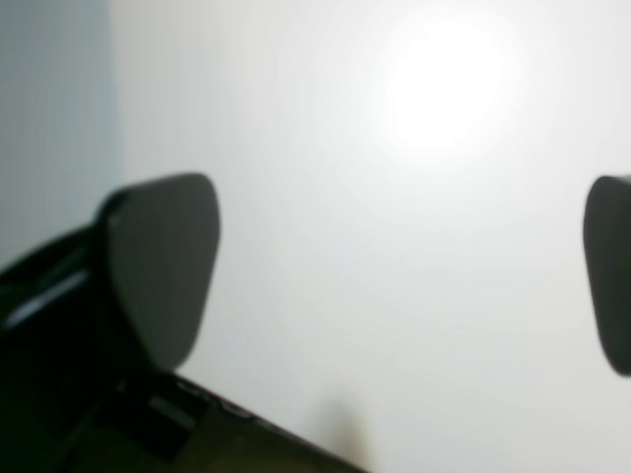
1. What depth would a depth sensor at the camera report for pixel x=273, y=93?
240 mm
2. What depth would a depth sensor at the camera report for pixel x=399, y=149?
237 mm
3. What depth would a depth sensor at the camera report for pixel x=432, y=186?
235 mm
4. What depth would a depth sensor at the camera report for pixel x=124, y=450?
938 mm
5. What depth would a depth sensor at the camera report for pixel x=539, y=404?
221 mm
